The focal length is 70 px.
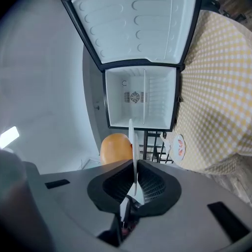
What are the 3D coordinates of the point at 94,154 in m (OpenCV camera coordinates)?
(-0.918, 0.815, 2.013)

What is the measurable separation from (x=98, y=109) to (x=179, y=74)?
316.8cm

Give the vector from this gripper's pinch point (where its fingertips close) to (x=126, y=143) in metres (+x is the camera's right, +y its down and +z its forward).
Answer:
(-0.008, -0.023, 0.017)

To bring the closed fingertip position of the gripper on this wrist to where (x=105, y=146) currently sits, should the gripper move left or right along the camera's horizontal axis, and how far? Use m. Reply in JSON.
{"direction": "left", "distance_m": 0.044}

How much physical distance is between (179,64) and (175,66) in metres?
0.031

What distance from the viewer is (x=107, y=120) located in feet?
1.759

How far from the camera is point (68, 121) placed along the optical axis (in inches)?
68.93

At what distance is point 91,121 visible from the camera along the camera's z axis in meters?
1.632

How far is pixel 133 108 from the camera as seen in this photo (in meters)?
0.661

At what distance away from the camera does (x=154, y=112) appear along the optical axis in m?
0.625

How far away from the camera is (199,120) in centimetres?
20.2

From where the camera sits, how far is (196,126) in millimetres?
220

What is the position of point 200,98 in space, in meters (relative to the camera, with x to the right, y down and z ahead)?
(0.278, -0.107, 0.188)

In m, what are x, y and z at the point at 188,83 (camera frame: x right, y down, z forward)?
(0.300, -0.209, 0.256)

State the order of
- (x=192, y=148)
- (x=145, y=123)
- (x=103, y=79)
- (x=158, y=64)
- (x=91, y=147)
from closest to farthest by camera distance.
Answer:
(x=192, y=148)
(x=158, y=64)
(x=103, y=79)
(x=145, y=123)
(x=91, y=147)

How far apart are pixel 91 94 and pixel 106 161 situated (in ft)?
5.635

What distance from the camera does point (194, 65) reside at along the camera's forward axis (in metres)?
0.179

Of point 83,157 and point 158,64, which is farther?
point 83,157

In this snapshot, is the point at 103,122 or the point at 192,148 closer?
the point at 192,148

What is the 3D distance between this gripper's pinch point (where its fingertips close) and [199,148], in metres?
0.277

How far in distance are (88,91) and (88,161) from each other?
177.4cm

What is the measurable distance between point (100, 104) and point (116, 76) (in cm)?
298.4

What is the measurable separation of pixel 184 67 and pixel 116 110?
0.538 metres

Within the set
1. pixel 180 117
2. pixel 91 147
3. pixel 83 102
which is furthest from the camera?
pixel 91 147

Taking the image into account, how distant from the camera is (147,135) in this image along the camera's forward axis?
4.736 ft

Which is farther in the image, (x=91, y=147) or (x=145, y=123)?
(x=91, y=147)

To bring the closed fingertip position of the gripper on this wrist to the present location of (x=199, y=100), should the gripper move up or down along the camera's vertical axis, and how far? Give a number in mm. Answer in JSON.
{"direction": "up", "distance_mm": 151}
